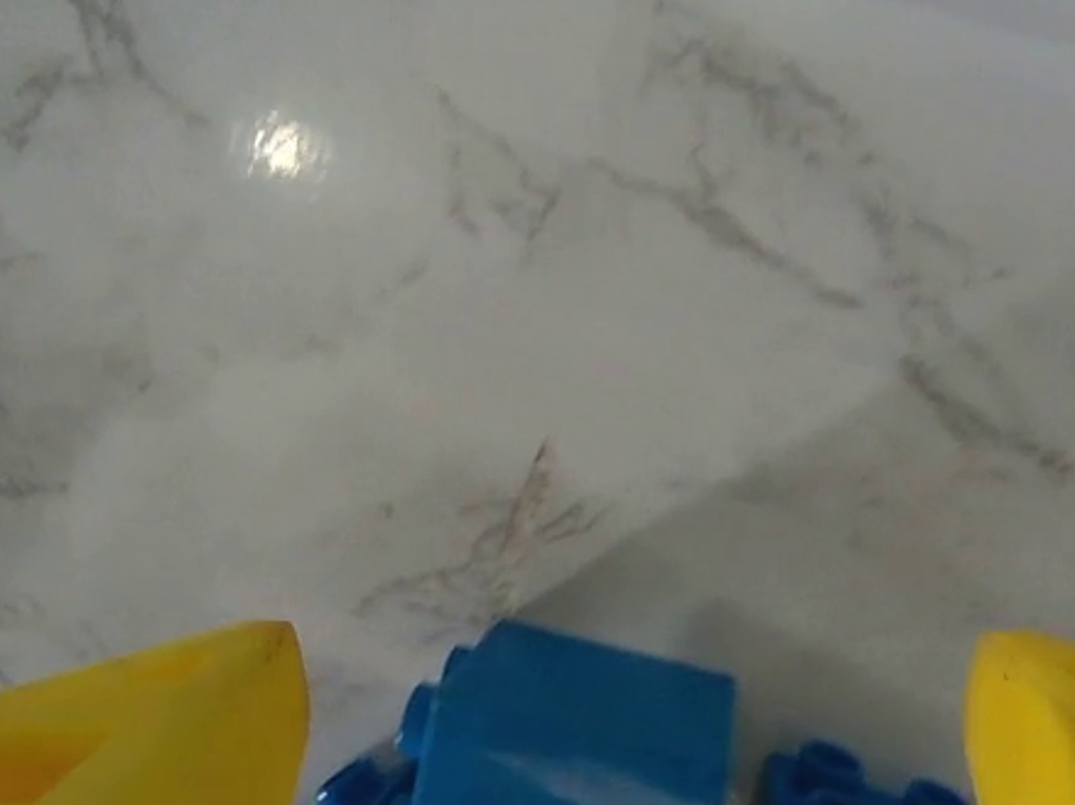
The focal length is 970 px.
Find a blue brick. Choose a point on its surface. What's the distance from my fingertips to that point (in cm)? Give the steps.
Where the fingertips would meet: pixel (636, 677), depth ≈ 9.3 cm
Blue brick: pixel (570, 764), depth ≈ 12.1 cm
Forward = object depth − fingertip depth = 12.1 − 9.3 = 2.8 cm
Right of the fingertips ≈ -0.8 cm
Down from the fingertips ≈ 2.2 cm
Total distance = √(forward² + right² + down²) = √(2.8² + (-0.8)² + 2.2²) = 3.6 cm
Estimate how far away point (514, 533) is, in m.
0.154
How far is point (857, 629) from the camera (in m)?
0.147
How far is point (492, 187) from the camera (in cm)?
15.6
